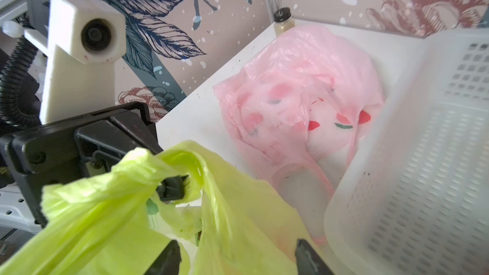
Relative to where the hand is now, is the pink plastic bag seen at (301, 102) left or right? Right.
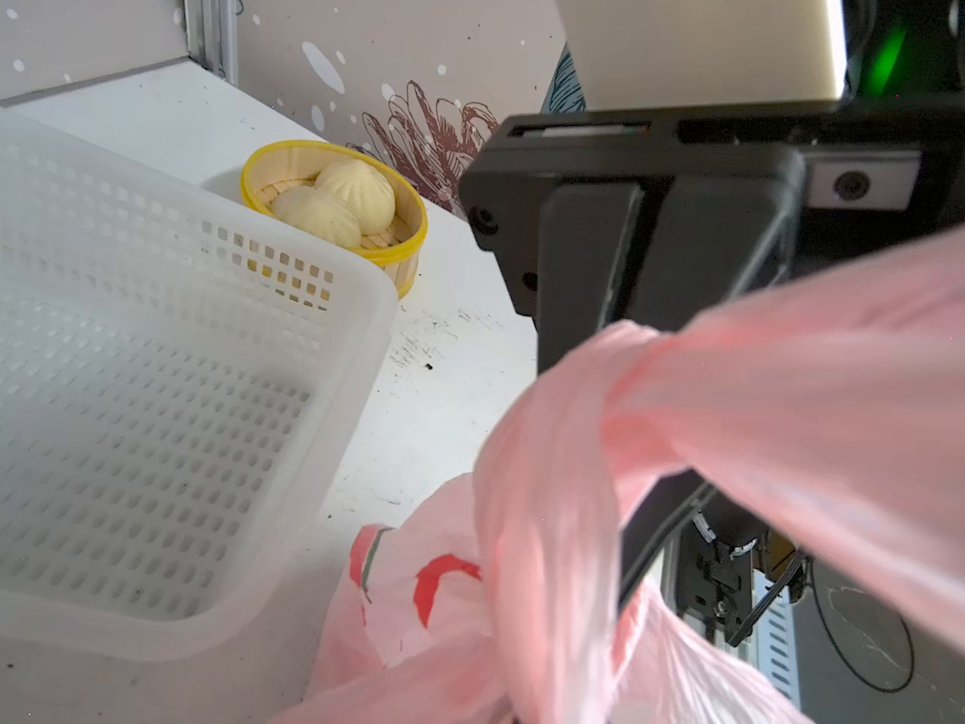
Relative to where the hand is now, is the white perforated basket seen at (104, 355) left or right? Left.
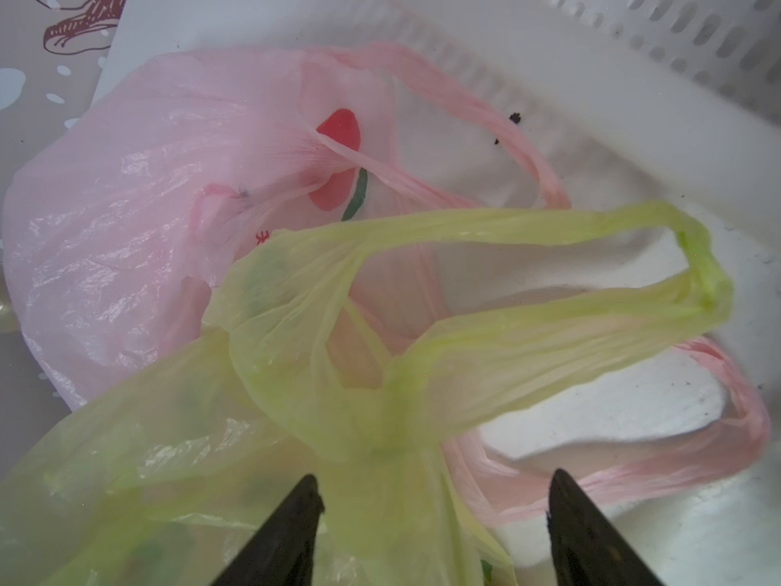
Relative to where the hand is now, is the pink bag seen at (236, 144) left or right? Left.
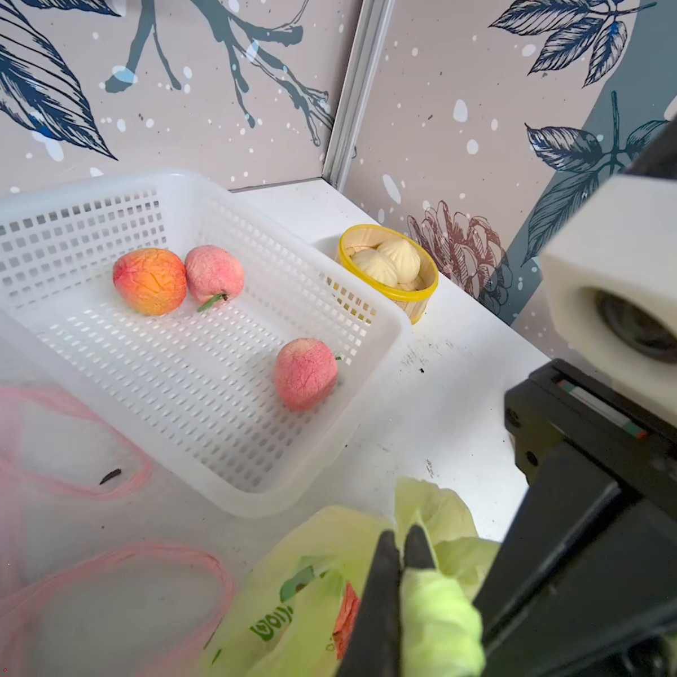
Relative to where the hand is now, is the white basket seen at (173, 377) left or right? Left.
